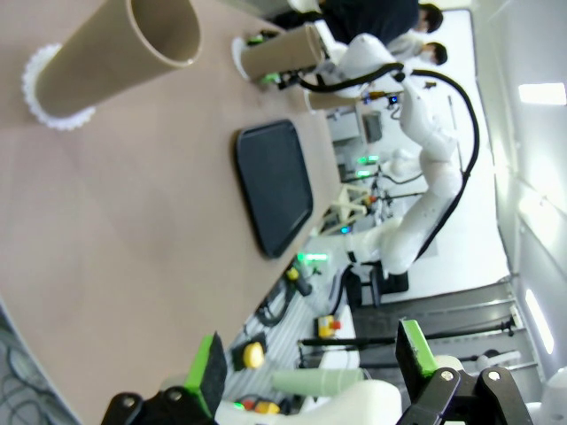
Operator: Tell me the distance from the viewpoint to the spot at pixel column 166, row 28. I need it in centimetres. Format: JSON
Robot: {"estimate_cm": 24.1}
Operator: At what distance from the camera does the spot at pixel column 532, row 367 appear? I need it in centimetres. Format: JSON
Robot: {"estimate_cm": 284.7}
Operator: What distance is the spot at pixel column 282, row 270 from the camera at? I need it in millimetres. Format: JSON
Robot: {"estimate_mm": 696}
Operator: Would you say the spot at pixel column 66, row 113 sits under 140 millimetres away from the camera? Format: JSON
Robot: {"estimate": false}
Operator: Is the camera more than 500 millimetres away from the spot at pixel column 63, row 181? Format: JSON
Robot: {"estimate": false}
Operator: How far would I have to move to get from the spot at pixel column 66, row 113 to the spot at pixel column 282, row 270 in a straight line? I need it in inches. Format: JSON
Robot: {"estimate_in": 21.1}
